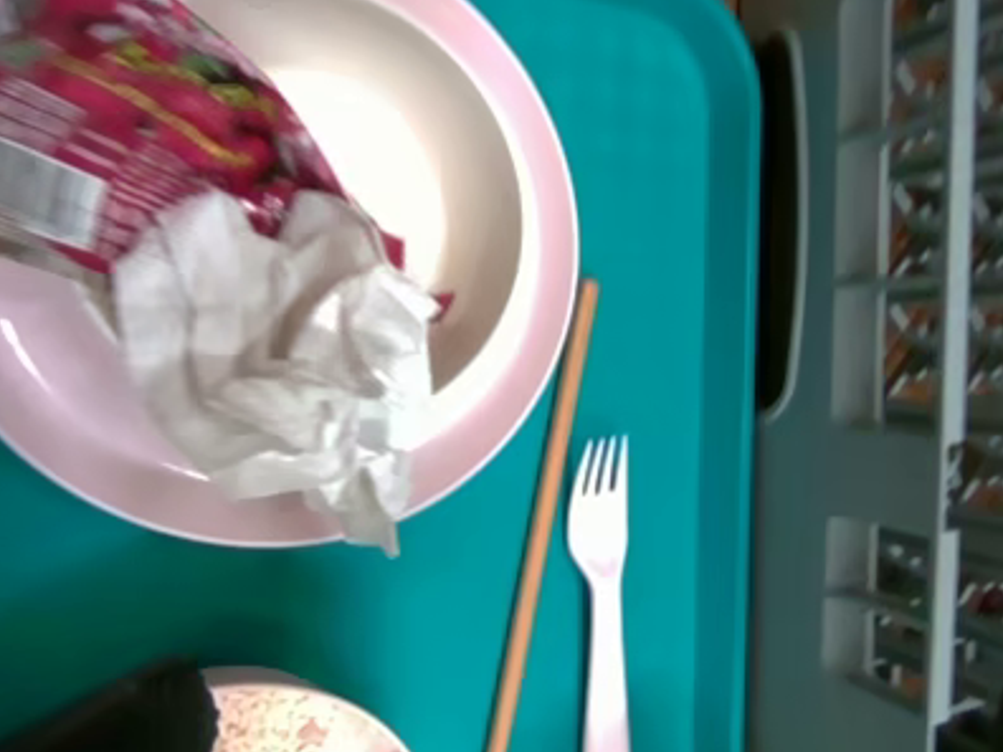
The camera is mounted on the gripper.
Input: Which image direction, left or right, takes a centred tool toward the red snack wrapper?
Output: left
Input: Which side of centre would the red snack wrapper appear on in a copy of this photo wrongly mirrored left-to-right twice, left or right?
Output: left
